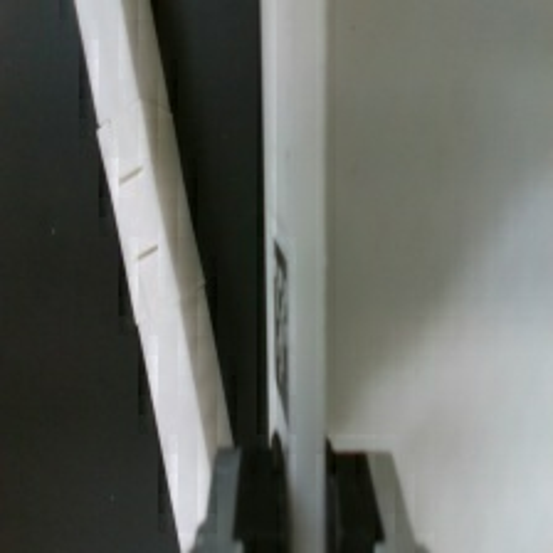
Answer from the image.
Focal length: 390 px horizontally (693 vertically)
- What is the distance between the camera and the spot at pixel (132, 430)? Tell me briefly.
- Depth: 21.1 centimetres.
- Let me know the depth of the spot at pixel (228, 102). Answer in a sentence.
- It's about 18.8 centimetres away.
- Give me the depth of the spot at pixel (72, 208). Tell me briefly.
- Approximately 20.7 centimetres.
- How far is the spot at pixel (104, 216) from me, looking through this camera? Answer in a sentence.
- Its depth is about 20.4 centimetres.
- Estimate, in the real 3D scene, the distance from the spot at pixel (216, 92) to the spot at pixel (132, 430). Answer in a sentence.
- It's about 11.1 centimetres.
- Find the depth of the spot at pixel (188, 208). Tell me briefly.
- Around 19.6 centimetres.
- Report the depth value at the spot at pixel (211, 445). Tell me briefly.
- Somewhere near 17.3 centimetres.
